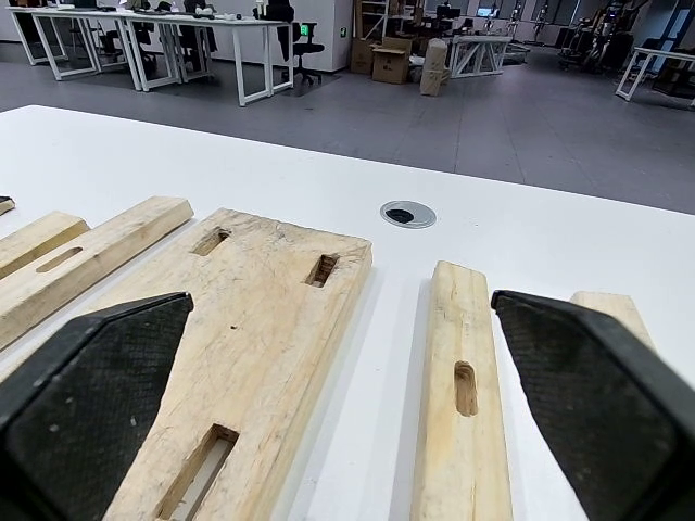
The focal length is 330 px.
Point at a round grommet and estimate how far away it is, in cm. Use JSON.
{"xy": [406, 214], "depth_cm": 34.6}
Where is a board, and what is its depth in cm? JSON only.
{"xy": [462, 472], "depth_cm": 13.6}
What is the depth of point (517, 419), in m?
0.177
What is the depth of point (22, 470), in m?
0.045
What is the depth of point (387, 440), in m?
0.165
